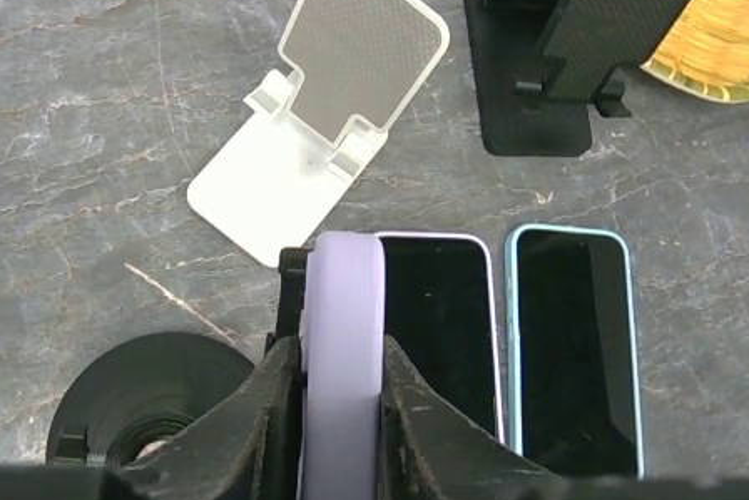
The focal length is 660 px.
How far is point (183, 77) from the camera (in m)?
0.363
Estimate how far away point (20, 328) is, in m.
0.318
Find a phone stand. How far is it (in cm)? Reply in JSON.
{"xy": [361, 44], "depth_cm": 28.3}
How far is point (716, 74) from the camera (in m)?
0.416
